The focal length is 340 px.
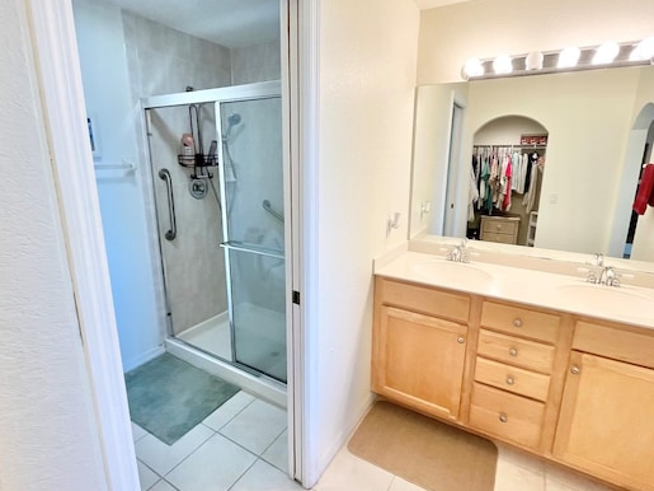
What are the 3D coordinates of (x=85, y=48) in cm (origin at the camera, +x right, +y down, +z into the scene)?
(-137, -112, 199)

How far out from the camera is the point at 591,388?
147 cm

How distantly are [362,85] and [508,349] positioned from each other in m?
1.41

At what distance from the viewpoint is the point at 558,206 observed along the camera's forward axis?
1.86 meters

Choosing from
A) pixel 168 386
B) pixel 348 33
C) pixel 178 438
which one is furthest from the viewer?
pixel 168 386

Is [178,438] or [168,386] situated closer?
[178,438]

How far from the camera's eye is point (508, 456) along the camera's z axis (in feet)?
5.89

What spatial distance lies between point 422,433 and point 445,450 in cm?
15

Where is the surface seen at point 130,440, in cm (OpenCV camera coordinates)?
(-48, 48, 90)

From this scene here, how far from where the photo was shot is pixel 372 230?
184 centimetres

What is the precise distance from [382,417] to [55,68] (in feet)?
6.98

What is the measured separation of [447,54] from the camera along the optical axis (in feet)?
6.32

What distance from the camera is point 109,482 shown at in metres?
0.86

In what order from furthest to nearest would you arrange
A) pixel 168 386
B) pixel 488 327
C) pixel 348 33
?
pixel 168 386
pixel 488 327
pixel 348 33

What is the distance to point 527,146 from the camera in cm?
186

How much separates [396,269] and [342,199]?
0.66 metres

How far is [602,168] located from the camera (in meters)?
1.72

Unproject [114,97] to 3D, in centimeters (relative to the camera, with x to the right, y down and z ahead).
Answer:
(-132, -93, 218)

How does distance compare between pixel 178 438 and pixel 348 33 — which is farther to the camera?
pixel 178 438

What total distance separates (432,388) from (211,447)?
47.8 inches

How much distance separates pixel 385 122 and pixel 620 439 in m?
1.79

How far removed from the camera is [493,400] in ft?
5.63

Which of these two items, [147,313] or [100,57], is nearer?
[100,57]
